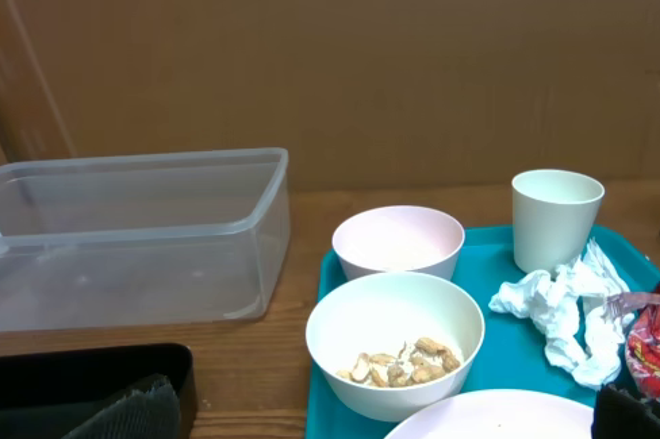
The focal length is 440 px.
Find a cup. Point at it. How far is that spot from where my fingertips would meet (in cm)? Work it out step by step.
Where the fingertips would meet: pixel (382, 399), depth ≈ 9.5 cm
Cup: pixel (555, 231), depth ≈ 36.1 cm
Forward = object depth - fingertip depth = 36.1 - 9.5 = 26.6 cm
Right of the fingertips ≈ 13.9 cm
Down from the fingertips ≈ -4.4 cm
Distance = √(forward² + right² + down²) = √(26.6² + 13.9² + (-4.4)²) = 30.3 cm
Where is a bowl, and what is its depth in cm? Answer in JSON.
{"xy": [392, 308], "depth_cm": 33.1}
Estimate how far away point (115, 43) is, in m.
0.526
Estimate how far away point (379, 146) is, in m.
0.582
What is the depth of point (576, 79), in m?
0.542
